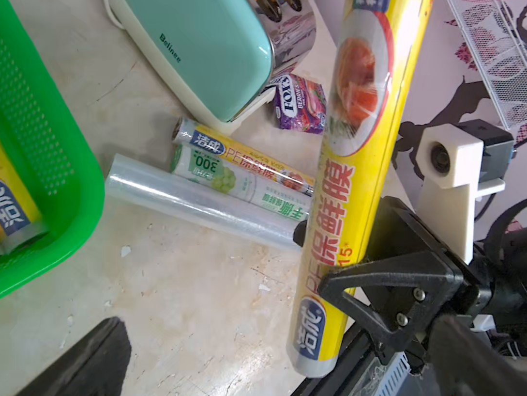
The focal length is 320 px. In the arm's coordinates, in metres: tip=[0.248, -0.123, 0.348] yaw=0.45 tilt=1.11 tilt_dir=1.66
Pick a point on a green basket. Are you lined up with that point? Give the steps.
Green basket: pixel (48, 159)
Where the gripper would land if lowered vertically: (86, 350)
Offset right in the image ≈ -0.085 m
Offset up in the image ≈ 0.154 m
Image right, in the arm's axes = (cos(yaw), sin(yaw)) = (cos(0.45), sin(0.45)) = (0.900, 0.435)
Image up, in the arm's axes = (-sin(yaw), cos(yaw)) = (-0.435, 0.900)
Move = offset right × image right + offset up × image up = -0.085 × (0.900, 0.435) + 0.154 × (-0.435, 0.900) = (-0.143, 0.102) m
New position = tip + move = (0.248, -0.123) + (-0.143, 0.102) = (0.105, -0.021) m
Distance to move = √((-0.143)² + 0.102²) = 0.176 m
Lined up (within 0.02 m)? 0.176 ≥ 0.02, so no
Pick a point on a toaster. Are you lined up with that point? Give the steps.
Toaster: pixel (219, 32)
Where the gripper would land if lowered vertically: (86, 350)
Offset right in the image ≈ 0.043 m
Offset up in the image ≈ 0.329 m
Image right, in the arm's axes = (cos(yaw), sin(yaw)) = (cos(0.45), sin(0.45)) = (0.900, 0.435)
Image up, in the arm's axes = (-sin(yaw), cos(yaw)) = (-0.435, 0.900)
Move = offset right × image right + offset up × image up = 0.043 × (0.900, 0.435) + 0.329 × (-0.435, 0.900) = (-0.104, 0.315) m
New position = tip + move = (0.248, -0.123) + (-0.104, 0.315) = (0.144, 0.192) m
Distance to move = √((-0.104)² + 0.315²) = 0.332 m
Lined up (within 0.02 m)? 0.332 ≥ 0.02, so no
